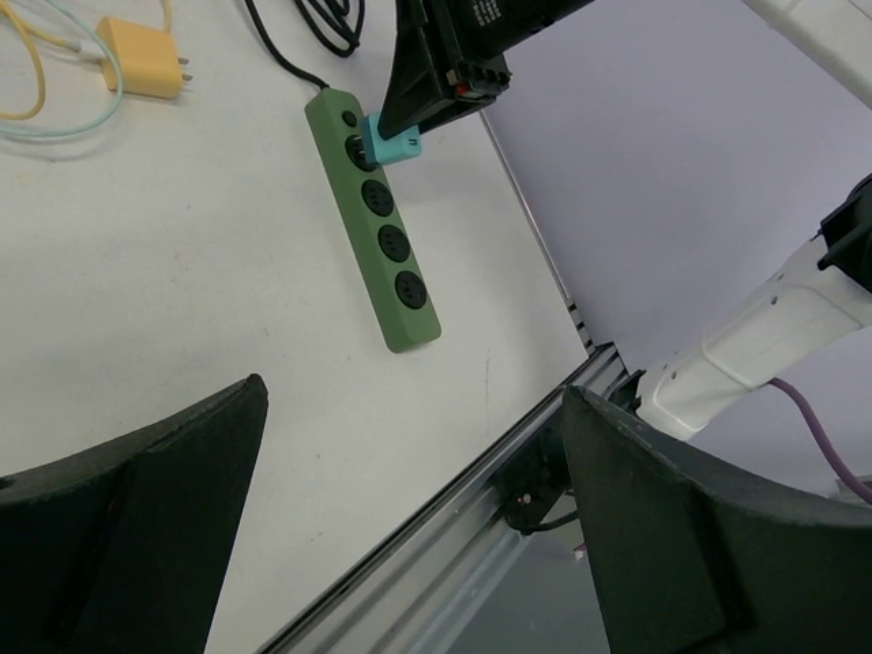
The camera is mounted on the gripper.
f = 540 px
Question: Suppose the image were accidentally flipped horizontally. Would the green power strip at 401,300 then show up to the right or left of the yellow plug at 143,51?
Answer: left

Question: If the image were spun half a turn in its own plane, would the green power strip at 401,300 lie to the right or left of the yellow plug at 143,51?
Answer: left

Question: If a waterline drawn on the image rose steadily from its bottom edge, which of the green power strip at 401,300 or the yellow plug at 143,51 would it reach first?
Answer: the green power strip

